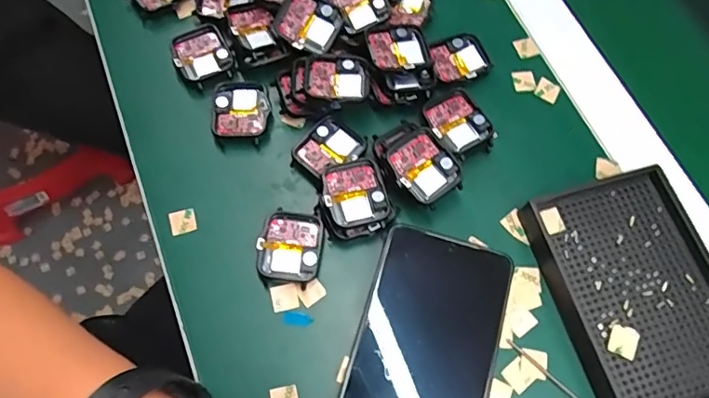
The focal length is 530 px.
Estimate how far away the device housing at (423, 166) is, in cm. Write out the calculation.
Edges: (406, 135), (442, 196)
Physical size ~ 4.4 cm
Apparent size = sqrt((442 - 406)**2 + (196 - 135)**2) = 71 px
Depth = focal length * physical size / apparent size = 530 * 4.4 / 71 = 32.8 cm
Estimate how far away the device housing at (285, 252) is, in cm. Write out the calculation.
Edges: (281, 208), (281, 283)
Physical size ~ 4.7 cm
Apparent size = 283 - 208 = 75 px
Depth = focal length * physical size / apparent size = 530 * 4.7 / 75 = 33.2 cm
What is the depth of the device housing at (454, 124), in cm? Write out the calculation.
Edges: (438, 96), (487, 152)
Physical size ~ 5.0 cm
Apparent size = sqrt((487 - 438)**2 + (152 - 96)**2) = 74 px
Depth = focal length * physical size / apparent size = 530 * 5.0 / 74 = 35.8 cm
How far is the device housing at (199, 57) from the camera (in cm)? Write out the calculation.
Edges: (175, 68), (229, 46)
Physical size ~ 4.1 cm
Apparent size = sqrt((229 - 175)**2 + (68 - 46)**2) = 58 px
Depth = focal length * physical size / apparent size = 530 * 4.1 / 58 = 37.5 cm
